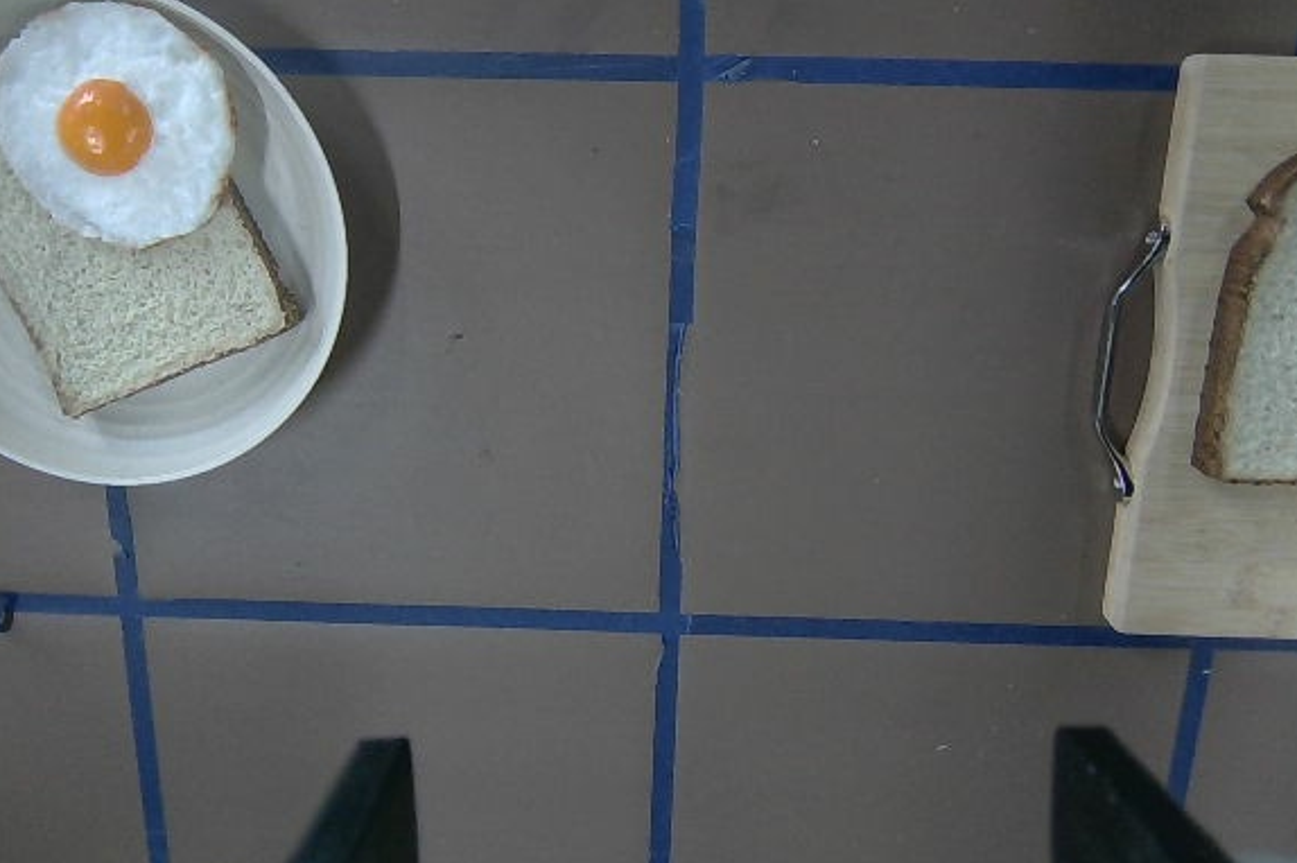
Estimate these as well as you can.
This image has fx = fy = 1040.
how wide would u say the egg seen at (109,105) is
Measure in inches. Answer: 3.7
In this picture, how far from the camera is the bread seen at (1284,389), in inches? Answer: 16.1
